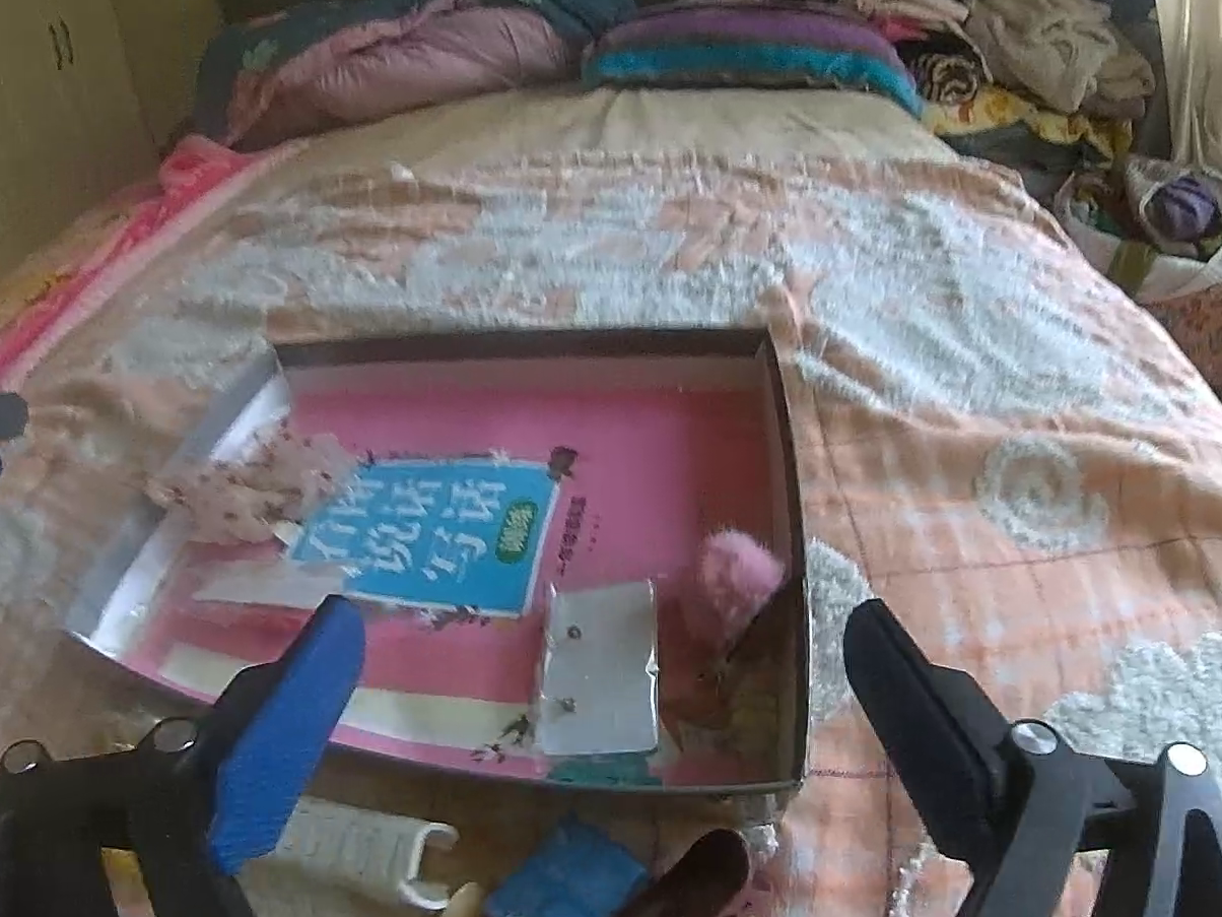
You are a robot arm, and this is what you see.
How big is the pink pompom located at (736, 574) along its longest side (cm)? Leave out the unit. 3.6
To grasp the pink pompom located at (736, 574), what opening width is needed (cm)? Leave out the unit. 2.6
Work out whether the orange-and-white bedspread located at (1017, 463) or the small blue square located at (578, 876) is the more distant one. orange-and-white bedspread
